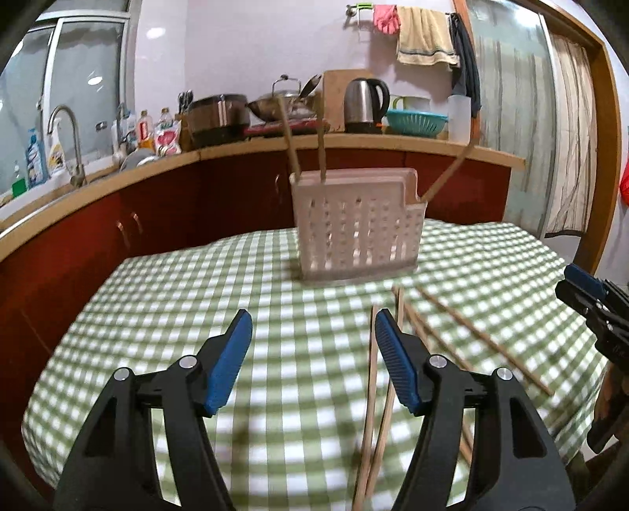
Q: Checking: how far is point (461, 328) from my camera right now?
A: 0.242 metres from the camera.
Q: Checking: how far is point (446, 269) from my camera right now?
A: 0.355 metres from the camera.
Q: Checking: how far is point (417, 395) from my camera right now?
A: 0.061 metres from the camera.
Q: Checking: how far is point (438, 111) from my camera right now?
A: 0.955 metres from the camera.
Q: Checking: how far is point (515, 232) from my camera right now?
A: 0.466 metres from the camera.
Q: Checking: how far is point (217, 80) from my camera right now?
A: 1.134 metres from the camera.
